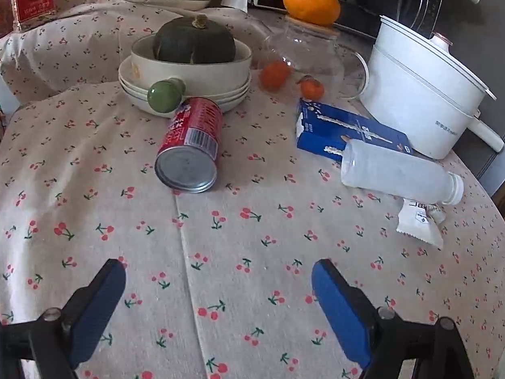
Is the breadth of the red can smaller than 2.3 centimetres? Nope
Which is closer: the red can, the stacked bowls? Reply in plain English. In the depth comparison of the red can and the stacked bowls, the closer one is the red can.
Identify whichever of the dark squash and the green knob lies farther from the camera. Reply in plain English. Seen from the camera, of the dark squash and the green knob the further one is the dark squash.
